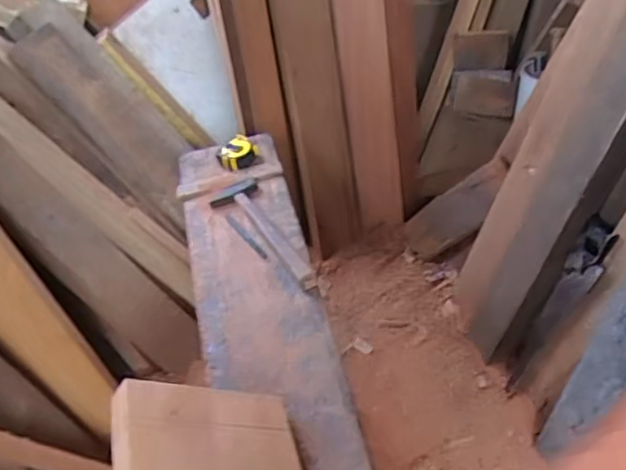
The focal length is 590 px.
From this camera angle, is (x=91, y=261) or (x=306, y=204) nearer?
(x=91, y=261)

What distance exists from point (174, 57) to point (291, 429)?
1.191m

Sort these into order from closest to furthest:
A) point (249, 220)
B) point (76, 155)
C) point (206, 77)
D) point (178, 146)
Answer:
point (249, 220), point (76, 155), point (178, 146), point (206, 77)

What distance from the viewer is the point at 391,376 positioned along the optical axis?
1.416 meters

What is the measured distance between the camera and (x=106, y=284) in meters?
1.238

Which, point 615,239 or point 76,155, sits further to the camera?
point 76,155

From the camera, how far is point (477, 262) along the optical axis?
1.436 m

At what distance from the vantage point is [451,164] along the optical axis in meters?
1.805

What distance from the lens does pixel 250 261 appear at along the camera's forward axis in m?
0.968

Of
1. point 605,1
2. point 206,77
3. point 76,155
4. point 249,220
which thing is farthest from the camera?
point 206,77

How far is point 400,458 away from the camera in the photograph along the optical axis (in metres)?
1.290

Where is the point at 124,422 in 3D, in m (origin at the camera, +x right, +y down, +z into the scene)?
(-0.181, 0.182, 0.597)

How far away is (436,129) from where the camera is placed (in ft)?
5.997

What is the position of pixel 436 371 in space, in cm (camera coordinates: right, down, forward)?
(30.0, 33.0, 141.3)

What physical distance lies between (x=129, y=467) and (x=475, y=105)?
148.2cm

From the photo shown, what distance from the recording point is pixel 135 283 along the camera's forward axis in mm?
1281

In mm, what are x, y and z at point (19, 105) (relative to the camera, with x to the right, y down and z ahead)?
(-595, -264, 1274)

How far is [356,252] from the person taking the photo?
1618 mm

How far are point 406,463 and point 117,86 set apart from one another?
107.9 cm

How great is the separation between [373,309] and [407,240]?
246 mm

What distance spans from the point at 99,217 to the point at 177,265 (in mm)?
198

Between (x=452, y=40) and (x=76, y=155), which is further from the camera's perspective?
(x=452, y=40)

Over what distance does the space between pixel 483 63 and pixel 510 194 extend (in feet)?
2.090
